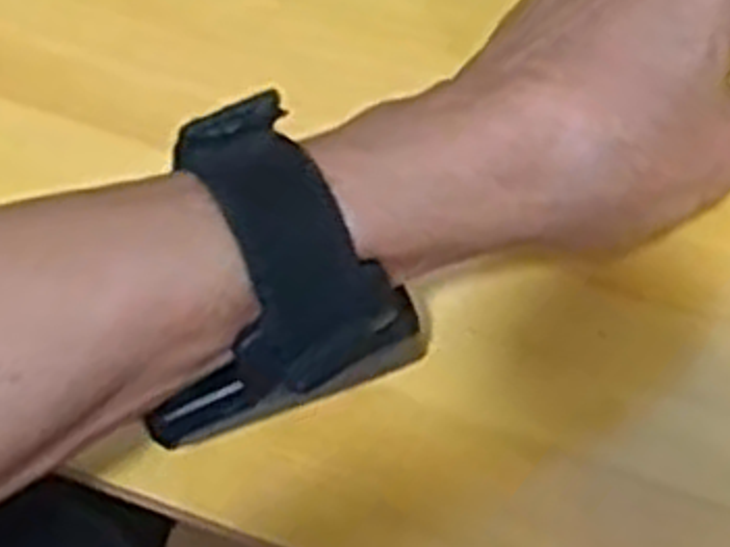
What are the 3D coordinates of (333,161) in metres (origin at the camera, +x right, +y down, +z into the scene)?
(-0.006, -0.023, 0.293)

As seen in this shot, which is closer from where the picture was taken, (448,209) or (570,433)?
(448,209)

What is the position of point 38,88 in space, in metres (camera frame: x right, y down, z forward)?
(-0.100, -0.057, 0.440)

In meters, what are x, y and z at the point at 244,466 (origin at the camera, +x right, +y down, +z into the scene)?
(-0.031, 0.051, 0.373)

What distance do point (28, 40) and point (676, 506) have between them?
246mm

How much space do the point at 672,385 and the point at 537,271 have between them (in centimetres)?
4.7

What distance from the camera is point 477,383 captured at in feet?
1.22

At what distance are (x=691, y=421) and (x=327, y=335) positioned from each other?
0.12 meters

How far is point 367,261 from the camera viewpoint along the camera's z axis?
286mm

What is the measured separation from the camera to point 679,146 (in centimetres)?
30.9

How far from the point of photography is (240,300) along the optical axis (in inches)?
10.96

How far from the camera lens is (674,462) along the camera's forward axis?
13.94 inches

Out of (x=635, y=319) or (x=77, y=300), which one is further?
(x=635, y=319)

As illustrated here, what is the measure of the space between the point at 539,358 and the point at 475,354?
0.02 meters

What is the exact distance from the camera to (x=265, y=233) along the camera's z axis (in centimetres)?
28.2

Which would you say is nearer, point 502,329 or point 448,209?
point 448,209

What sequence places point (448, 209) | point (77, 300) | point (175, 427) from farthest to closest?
point (175, 427) > point (448, 209) > point (77, 300)

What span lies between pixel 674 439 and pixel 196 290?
0.15m

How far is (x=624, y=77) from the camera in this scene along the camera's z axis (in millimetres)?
303

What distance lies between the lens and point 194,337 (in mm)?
280

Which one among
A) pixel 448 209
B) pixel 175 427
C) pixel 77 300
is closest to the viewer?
pixel 77 300

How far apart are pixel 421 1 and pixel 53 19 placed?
0.12 meters

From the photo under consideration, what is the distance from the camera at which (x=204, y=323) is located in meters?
0.28
